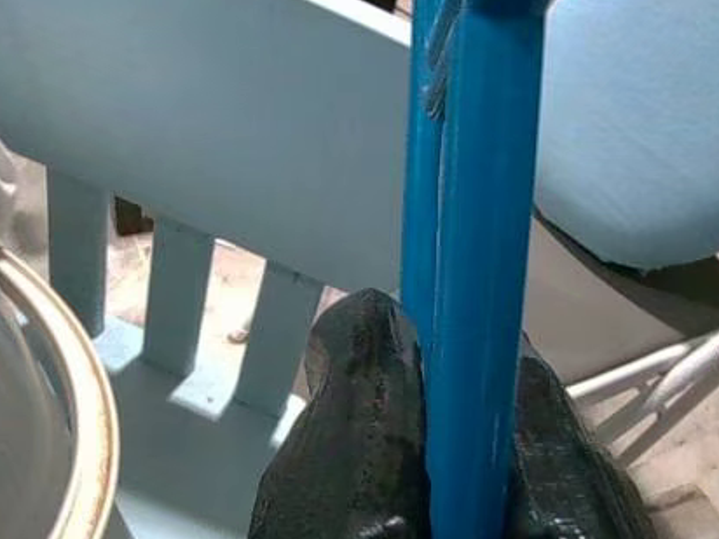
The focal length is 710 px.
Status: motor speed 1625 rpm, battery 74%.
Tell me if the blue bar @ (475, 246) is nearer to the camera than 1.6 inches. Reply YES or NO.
NO
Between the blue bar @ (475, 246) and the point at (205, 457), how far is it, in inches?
21 inches
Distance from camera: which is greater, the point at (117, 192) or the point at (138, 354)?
the point at (138, 354)
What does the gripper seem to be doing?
Gripping a blue bar-like object.
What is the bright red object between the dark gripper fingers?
It's blue, not red.
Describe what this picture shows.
A glossy blue bar-like object stands upright between two dark gripper fingers, with a pale slatted piece of furniture, a round rim and light metal tubes around it.
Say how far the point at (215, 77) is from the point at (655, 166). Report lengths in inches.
15 inches
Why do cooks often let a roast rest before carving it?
Resting helps the meat keep more of its juices when it is cut.
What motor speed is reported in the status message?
The reported motor speed is 1625 rpm.
